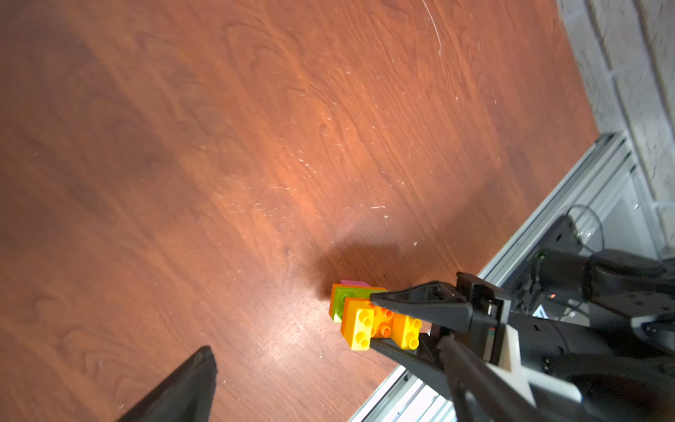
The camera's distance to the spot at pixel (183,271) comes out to 23.3 centimeters.
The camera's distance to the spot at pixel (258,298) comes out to 25.5 centimeters.
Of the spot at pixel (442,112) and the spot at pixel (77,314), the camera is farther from the spot at pixel (442,112).
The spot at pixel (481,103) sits 33.4 centimeters from the camera.
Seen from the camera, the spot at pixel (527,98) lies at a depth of 36.9 centimeters.
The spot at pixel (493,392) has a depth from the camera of 6.8 centimeters.
